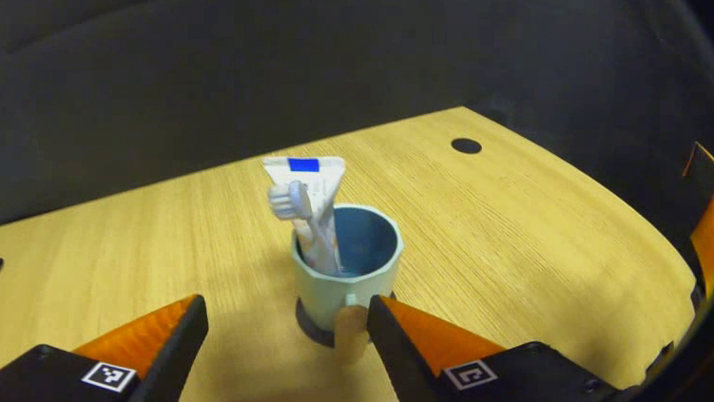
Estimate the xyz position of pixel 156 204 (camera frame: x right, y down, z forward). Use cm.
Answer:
(-26.9, 1.1, 34.7)

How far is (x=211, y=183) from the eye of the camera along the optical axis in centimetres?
38.3

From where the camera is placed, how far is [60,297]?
0.214 meters

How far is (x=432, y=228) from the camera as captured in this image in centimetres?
34.1

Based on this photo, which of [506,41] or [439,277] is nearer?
[439,277]

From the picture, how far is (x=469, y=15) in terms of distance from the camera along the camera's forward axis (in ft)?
1.143

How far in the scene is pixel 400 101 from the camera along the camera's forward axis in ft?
1.367

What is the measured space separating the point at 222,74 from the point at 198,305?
28.0 centimetres

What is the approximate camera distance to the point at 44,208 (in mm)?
277

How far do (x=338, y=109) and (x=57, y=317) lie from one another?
1.543ft

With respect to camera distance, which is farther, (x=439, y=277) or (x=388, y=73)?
(x=388, y=73)

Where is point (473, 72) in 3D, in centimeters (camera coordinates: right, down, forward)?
(20.2, -22.2, 42.6)

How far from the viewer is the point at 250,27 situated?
0.260 metres

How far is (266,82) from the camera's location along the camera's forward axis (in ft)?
1.037

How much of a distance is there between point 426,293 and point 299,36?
332 millimetres

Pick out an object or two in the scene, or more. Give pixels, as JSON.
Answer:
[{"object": "cup", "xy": [349, 273]}, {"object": "coaster", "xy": [316, 332]}]

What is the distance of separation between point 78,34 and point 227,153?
0.260 meters

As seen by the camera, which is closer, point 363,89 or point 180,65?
point 180,65
